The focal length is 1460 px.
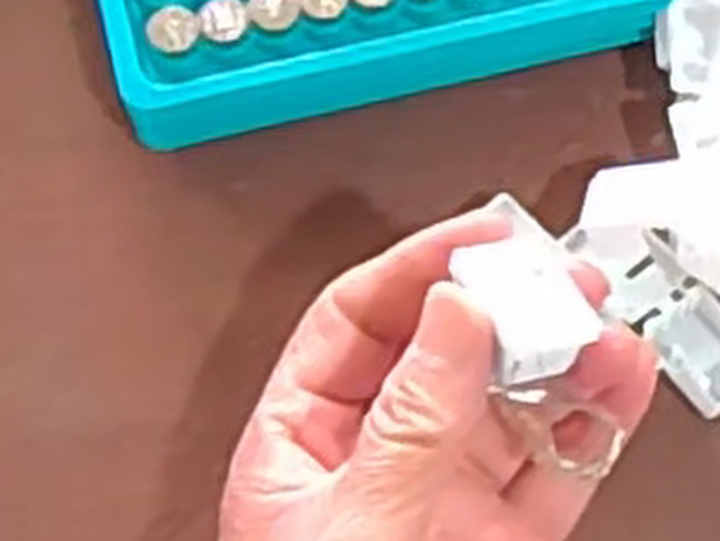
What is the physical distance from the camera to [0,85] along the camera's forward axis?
1.217 feet

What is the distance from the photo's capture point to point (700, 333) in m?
0.34

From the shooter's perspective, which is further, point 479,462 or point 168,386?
point 168,386

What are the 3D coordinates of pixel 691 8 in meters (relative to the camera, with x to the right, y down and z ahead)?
(0.080, -0.063, 0.349)

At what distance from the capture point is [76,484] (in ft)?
1.10

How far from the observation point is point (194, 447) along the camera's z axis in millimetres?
339

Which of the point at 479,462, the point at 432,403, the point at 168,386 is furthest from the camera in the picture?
the point at 168,386

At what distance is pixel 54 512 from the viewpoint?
335 mm

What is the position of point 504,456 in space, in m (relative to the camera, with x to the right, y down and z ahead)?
(0.031, 0.040, 0.311)

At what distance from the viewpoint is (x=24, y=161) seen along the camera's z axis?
363 millimetres

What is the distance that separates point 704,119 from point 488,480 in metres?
0.10

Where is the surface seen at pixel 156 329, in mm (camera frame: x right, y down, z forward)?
(-47, 14, 346)

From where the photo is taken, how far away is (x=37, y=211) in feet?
1.18

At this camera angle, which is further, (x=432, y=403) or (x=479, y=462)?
(x=479, y=462)

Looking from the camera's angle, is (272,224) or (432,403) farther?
(272,224)

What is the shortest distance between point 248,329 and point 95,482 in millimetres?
49

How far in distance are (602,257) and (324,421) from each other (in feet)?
0.27

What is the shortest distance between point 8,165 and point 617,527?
0.556ft

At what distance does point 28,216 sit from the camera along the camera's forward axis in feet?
1.18

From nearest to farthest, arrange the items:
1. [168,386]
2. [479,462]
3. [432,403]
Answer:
[432,403] < [479,462] < [168,386]

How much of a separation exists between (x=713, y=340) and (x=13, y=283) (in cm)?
16.5

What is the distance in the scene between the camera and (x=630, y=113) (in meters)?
0.36

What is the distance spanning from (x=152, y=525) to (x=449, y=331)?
10.0cm
